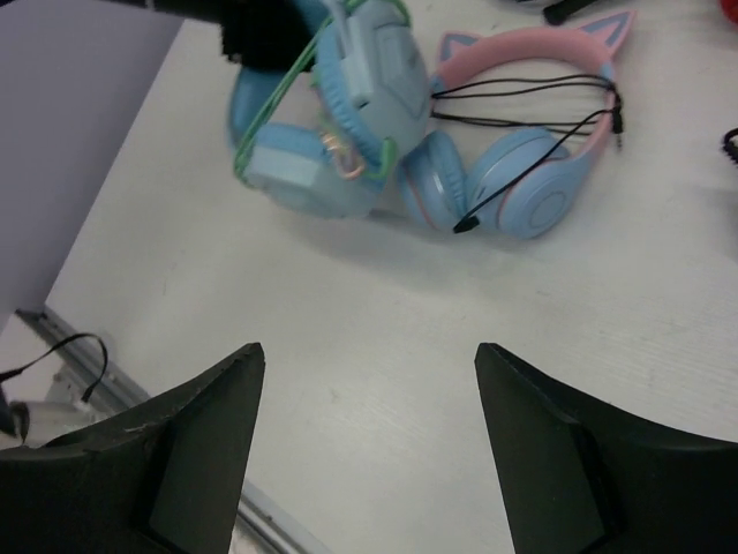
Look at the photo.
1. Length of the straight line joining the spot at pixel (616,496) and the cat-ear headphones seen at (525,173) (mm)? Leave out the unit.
279
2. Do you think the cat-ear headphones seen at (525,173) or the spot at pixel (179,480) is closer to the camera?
spot at pixel (179,480)
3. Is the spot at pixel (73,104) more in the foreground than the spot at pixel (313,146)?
no
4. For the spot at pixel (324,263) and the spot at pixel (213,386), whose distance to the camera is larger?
spot at pixel (324,263)
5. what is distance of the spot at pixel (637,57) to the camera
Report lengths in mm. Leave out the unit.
374
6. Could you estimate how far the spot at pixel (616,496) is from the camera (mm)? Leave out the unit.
65
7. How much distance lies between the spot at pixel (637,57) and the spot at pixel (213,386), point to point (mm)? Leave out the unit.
428
